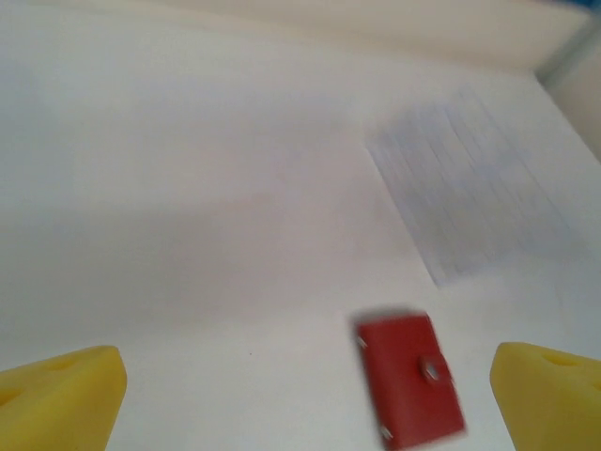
how far away is pixel (298, 70) from the camera in this shot
Answer in cm. A rough figure will do. Digits only. 51
Need depth of pixel (19, 97) from the camera. Answer in cm. A rough figure will do. Digits only. 35
As seen in the photo, which lies farther from the camera: pixel (169, 160) or pixel (144, 308)? pixel (169, 160)
Please report the distance between the lens and pixel (435, 32). Answer in cm. A rough figure will do. Digits only. 64
So how far away from us is pixel (306, 83) in this picture (cm)? A rough figure will do. Digits only. 50
Let me know the depth of pixel (84, 143). Answer in cm. A rough figure will do. Digits only. 35
